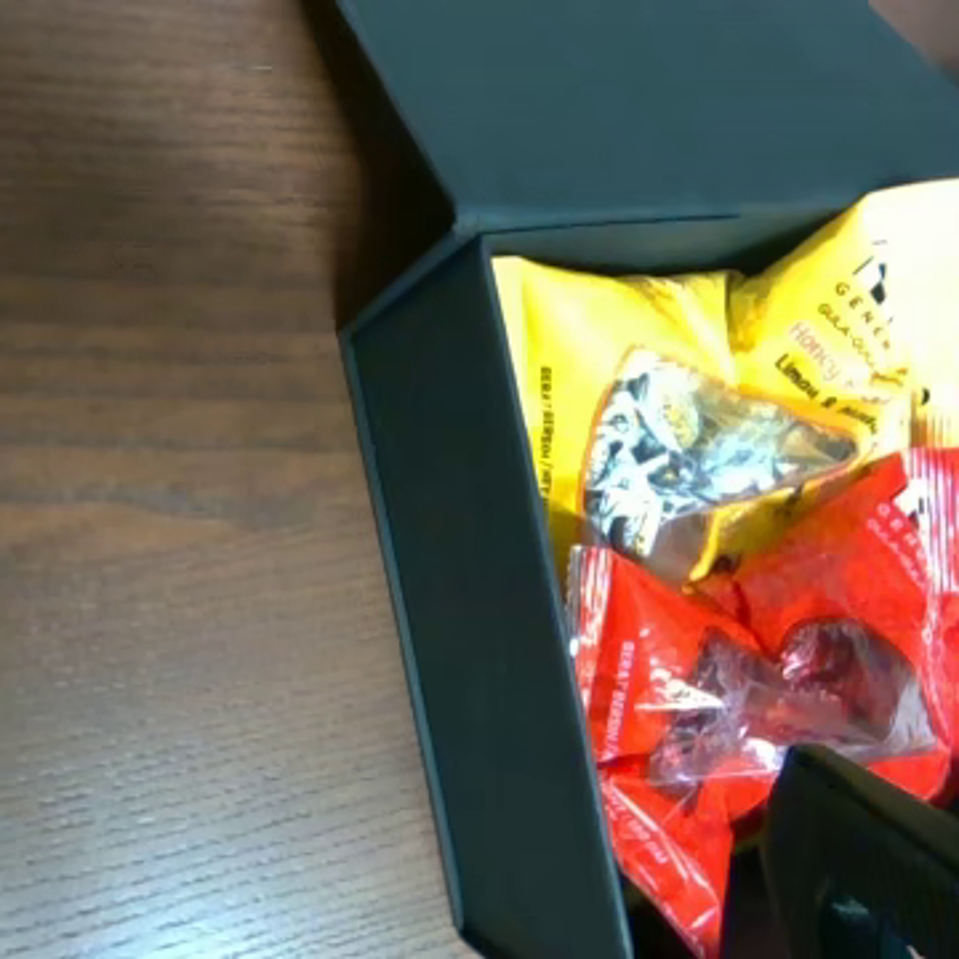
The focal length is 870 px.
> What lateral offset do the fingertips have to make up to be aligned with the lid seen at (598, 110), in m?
0.060 m right
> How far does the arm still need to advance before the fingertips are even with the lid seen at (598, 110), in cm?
16.8 cm
